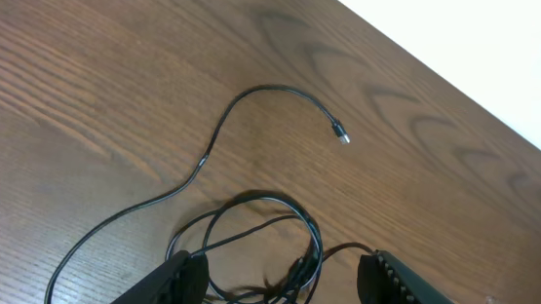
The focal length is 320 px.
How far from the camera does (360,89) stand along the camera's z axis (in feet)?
1.552

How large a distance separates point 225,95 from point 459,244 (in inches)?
17.35

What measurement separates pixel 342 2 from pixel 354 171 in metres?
0.258

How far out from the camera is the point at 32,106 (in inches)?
13.50

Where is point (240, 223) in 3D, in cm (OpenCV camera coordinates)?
(-3.7, 8.9, 39.6)

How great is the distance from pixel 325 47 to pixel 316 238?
0.273m

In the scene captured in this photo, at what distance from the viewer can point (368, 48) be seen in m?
0.486

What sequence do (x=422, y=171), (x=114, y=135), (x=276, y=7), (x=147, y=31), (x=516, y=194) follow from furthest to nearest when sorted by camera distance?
1. (x=516, y=194)
2. (x=422, y=171)
3. (x=276, y=7)
4. (x=147, y=31)
5. (x=114, y=135)

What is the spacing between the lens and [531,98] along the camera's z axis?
0.482 m

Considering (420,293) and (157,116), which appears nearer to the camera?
(420,293)

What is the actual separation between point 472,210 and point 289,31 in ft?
1.382

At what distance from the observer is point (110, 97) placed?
36.7 centimetres

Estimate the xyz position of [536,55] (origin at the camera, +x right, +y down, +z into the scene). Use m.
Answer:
(0.358, -0.131, 0.408)

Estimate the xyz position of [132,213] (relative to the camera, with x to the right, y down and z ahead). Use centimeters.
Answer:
(-15.5, 7.0, 36.0)

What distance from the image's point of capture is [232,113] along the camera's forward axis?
0.409 meters

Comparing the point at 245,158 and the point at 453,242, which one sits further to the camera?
the point at 453,242

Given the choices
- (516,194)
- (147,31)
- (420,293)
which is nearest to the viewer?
(420,293)

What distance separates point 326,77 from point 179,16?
21.1 cm

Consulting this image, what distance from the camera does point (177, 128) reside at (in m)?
0.386

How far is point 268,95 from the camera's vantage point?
0.427m

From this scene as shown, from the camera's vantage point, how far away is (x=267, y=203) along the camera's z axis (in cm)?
41.0

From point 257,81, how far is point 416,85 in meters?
0.270

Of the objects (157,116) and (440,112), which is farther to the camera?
(440,112)
